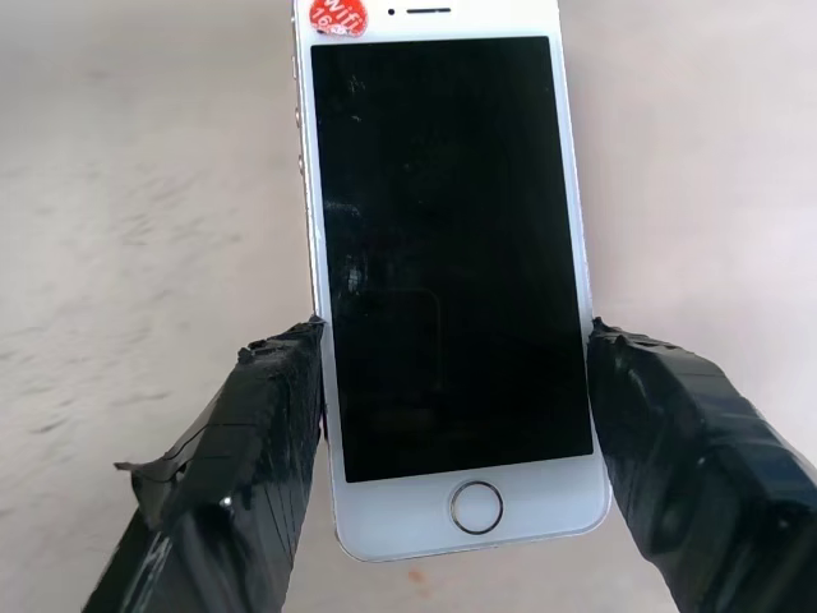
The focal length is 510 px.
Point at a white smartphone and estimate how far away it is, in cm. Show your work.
Location: (452, 287)
Edges: (312, 283), (584, 257)
Size in pixels = √((584 - 312)² + (283 - 257)²) = 273 px
True size ≈ 5.4 cm
Distance = focal length · true size / size in pixels = 510 · 5.4 / 273 = 10.1 cm
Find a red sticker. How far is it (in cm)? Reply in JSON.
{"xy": [345, 22], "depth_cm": 10.0}
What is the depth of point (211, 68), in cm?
11.8
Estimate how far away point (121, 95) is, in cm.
11.8
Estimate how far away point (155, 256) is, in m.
0.119
